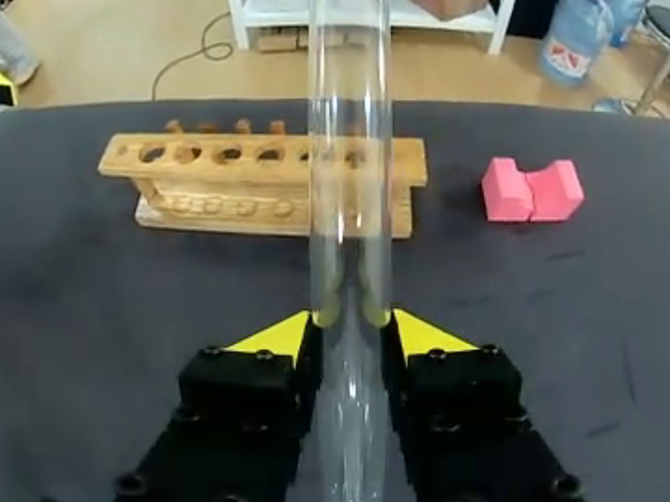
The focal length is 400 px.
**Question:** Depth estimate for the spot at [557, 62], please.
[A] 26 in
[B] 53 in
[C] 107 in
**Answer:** [B] 53 in

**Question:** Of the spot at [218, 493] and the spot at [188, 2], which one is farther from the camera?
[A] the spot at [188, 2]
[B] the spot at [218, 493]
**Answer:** [A] the spot at [188, 2]

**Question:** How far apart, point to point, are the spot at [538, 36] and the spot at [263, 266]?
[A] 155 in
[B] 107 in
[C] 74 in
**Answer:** [C] 74 in

